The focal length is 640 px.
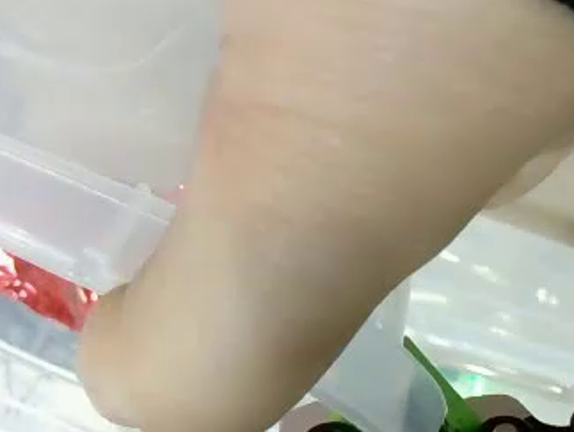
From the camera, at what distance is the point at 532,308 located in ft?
1.113

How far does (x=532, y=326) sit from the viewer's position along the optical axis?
1.098ft

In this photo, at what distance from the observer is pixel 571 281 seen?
34.4 centimetres

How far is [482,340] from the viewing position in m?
0.337

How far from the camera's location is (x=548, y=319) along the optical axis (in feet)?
1.099
